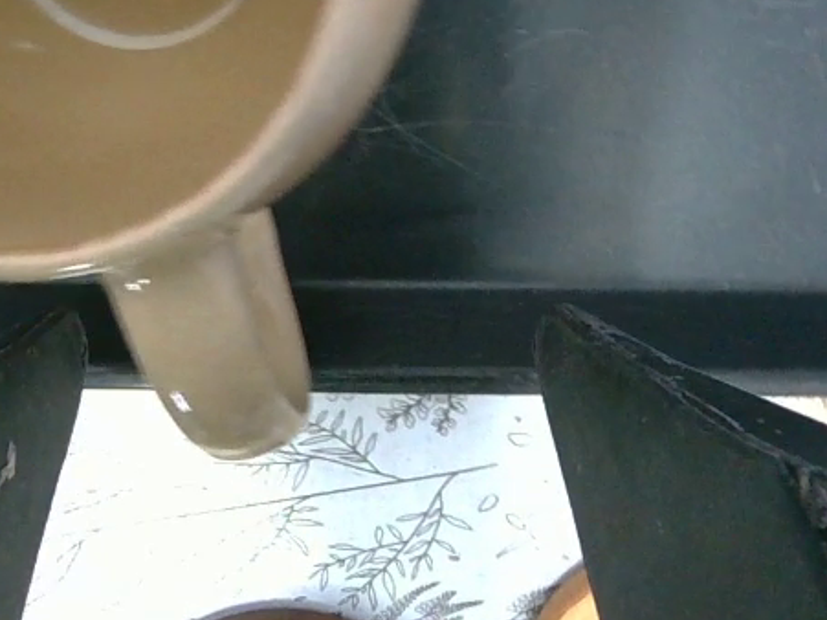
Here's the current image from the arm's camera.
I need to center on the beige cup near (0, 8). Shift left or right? left
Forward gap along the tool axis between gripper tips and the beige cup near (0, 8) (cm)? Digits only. 4.4
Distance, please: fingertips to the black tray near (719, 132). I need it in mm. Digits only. 99
